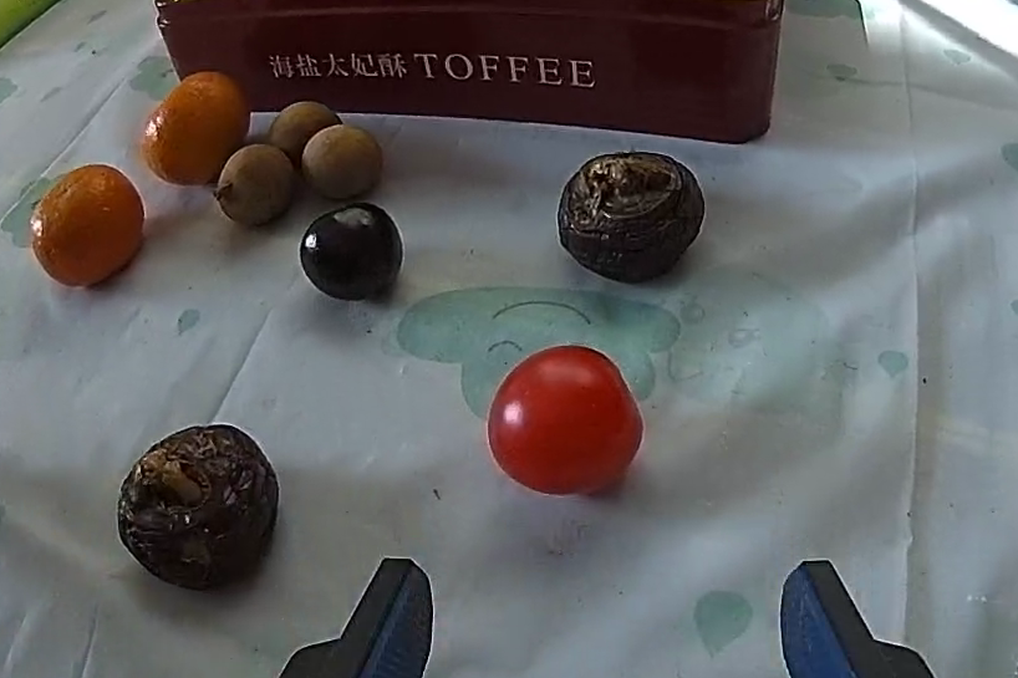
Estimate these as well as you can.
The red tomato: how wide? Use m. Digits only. 0.031
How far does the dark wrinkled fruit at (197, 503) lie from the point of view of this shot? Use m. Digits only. 0.141
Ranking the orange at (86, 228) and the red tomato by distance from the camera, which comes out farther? orange
